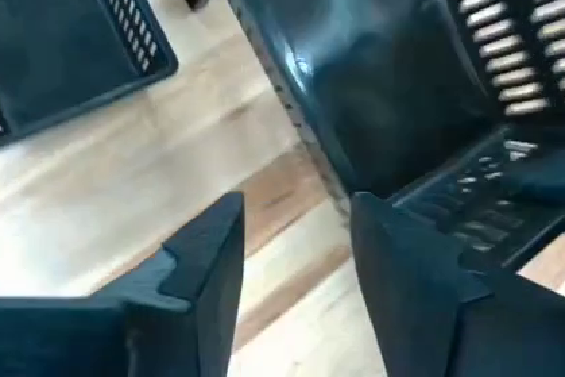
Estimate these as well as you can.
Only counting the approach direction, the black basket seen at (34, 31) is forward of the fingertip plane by 18.5 centimetres.
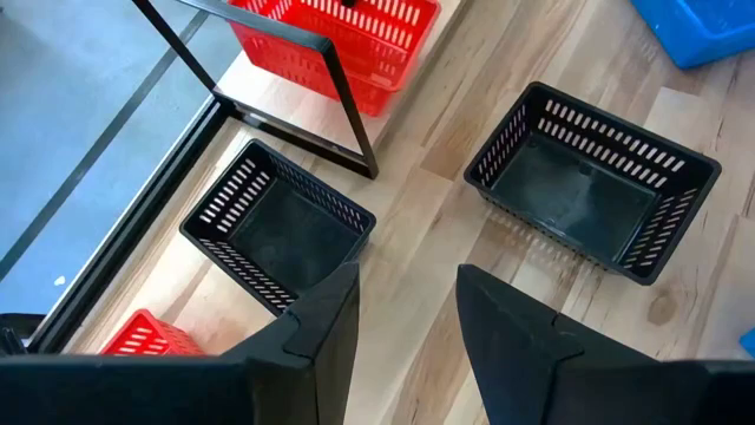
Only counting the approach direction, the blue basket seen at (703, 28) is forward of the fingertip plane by 26.2 centimetres.
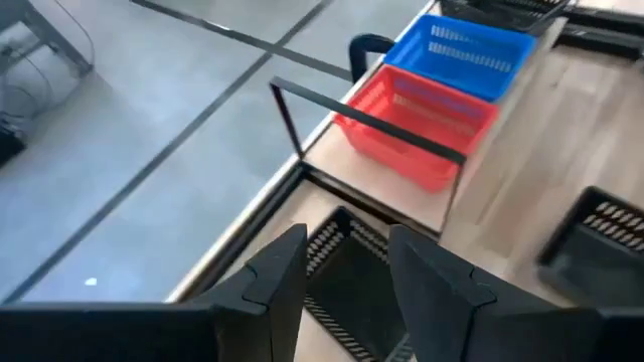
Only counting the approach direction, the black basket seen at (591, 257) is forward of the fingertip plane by 21.0 centimetres.
